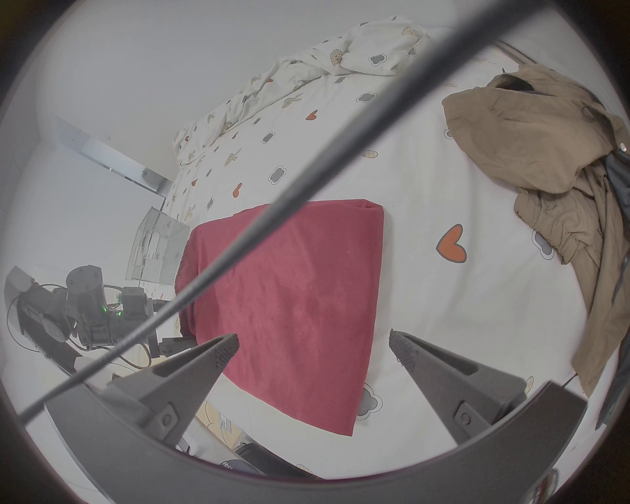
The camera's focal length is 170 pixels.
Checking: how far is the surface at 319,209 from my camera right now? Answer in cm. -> Roughly 18.3 cm from the viewpoint.
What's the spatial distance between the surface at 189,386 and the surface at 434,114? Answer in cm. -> They're about 42.2 cm apart.
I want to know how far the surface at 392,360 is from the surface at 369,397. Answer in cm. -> They're about 5.1 cm apart.
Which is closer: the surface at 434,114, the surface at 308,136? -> Going with the surface at 434,114.
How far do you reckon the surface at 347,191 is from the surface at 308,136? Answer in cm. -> Looks like 21.3 cm.
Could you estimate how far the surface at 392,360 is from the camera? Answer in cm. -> About 15.2 cm.
